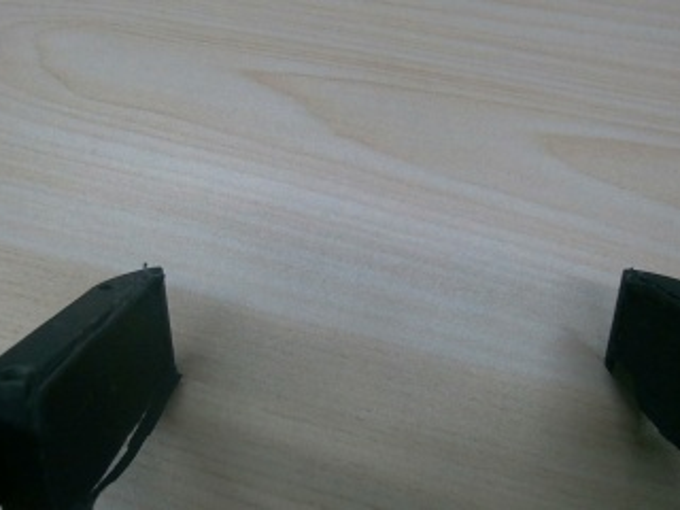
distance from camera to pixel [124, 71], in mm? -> 137
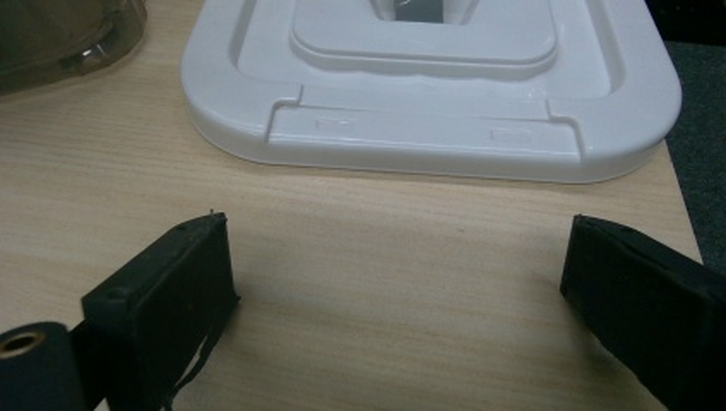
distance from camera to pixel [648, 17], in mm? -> 131
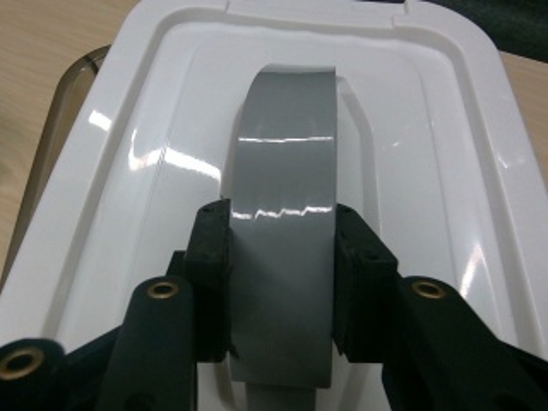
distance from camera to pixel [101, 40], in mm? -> 406
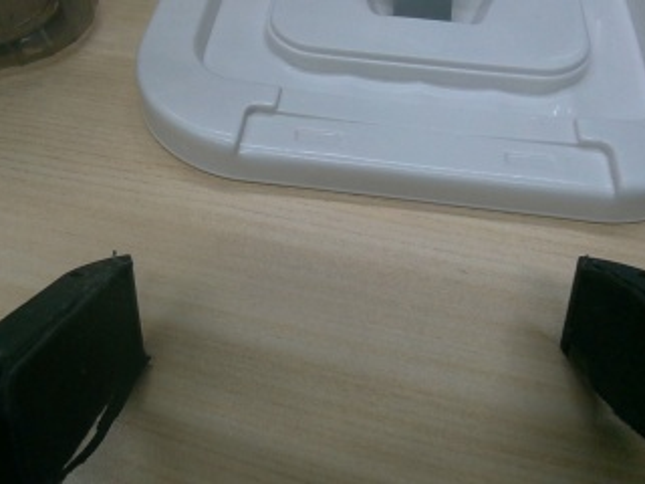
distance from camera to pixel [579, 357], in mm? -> 87
